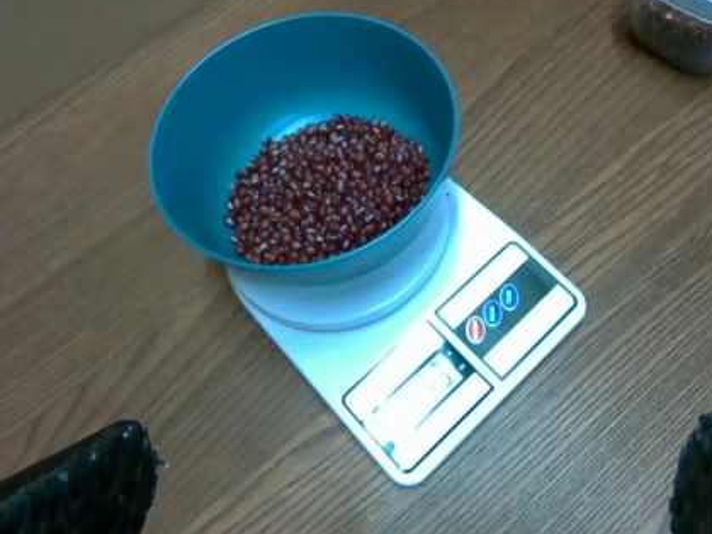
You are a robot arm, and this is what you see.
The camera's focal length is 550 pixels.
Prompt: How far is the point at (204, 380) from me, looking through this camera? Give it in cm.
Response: Roughly 36.0 cm.

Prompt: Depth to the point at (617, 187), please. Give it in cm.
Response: Maybe 35.7 cm.

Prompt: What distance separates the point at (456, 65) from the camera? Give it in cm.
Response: 43.2 cm.

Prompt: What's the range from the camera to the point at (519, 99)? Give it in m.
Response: 0.406 m from the camera.

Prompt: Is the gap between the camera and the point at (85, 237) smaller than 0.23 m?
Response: no

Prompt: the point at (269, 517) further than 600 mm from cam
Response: no

